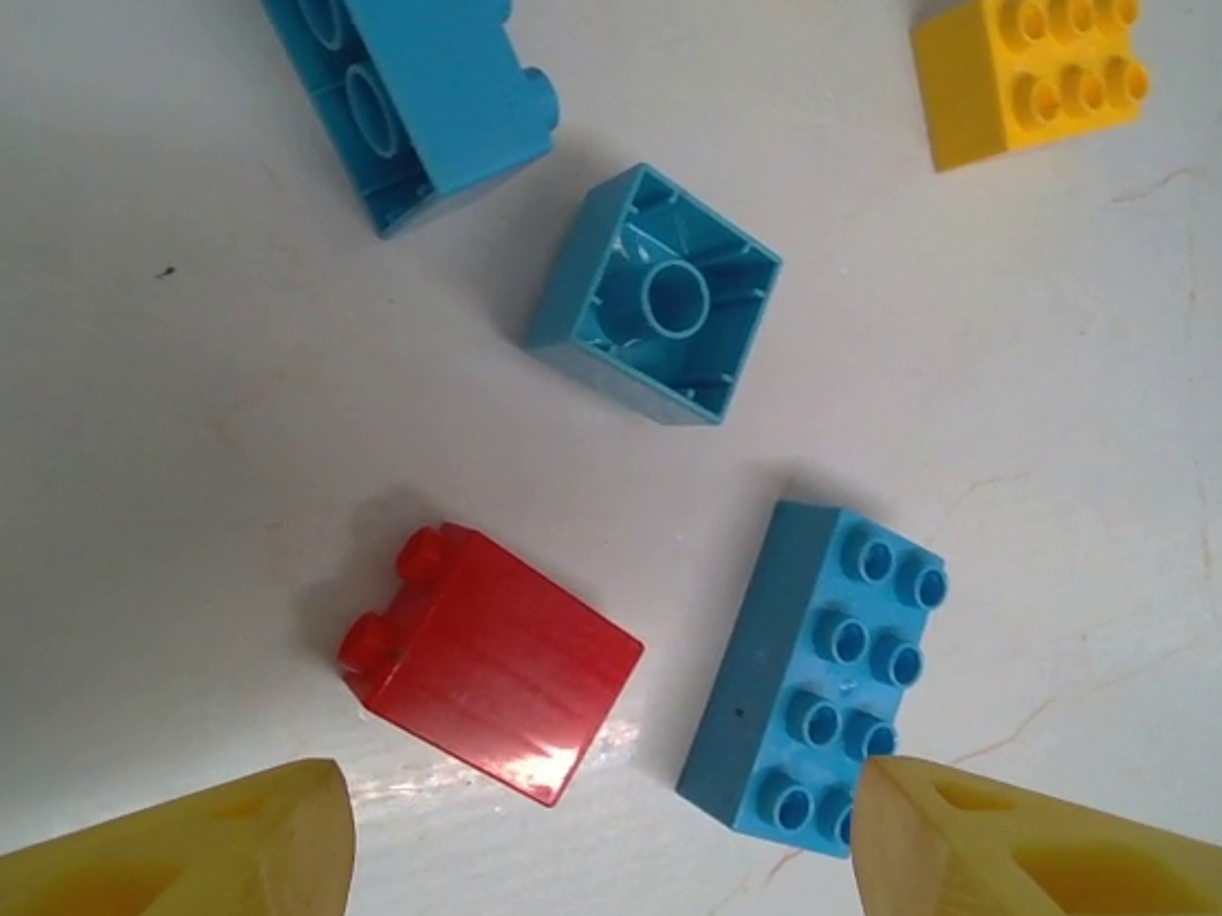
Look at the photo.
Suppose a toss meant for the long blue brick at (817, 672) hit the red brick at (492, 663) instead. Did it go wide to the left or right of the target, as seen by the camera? Left
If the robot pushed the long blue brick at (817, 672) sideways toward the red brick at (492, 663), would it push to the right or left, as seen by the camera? Left
